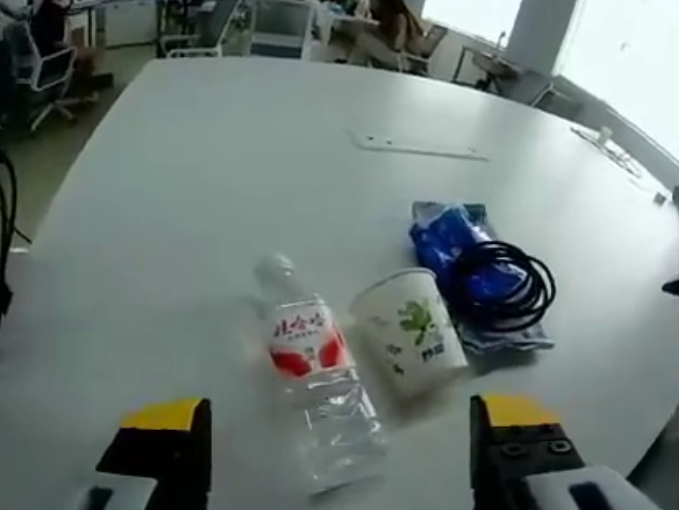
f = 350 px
**Question:** Figure out whether the spot at pixel [505, 207] or the spot at pixel [128, 176] is nearer the camera. Tell me briefly.
**Answer:** The spot at pixel [128, 176], by the look of it.

**Question:** From where this photo was taken, how far away is the spot at pixel [484, 181], in inches? Tell me briefly.
**Answer:** Somewhere near 21.8 inches.

**Question:** How far away from the viewer does the spot at pixel [320, 294] sit, in inches? Tell me briefly.
**Answer:** I'd say 12.0 inches.

**Question:** depth of the spot at pixel [560, 195]
Give it in inches. Tell me briefly.
**Answer:** That's 23.6 inches.

